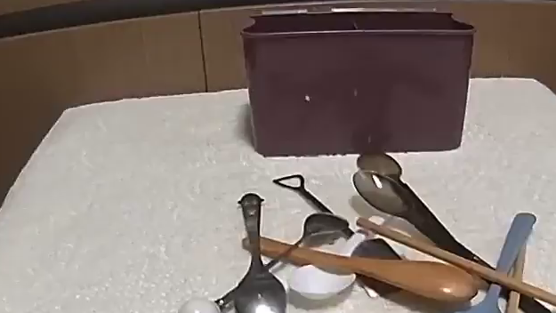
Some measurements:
(1) For someone facing the camera, would it be right to tell them the wooden spoon located at [431, 281] is on their left compared to the metal spoon located at [257, 297]? Answer in JSON.
Solution: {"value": "yes"}
(2) If the camera were level and pointing due south, would the wooden spoon located at [431, 281] be toward the east or west? Answer in JSON.
Solution: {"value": "west"}
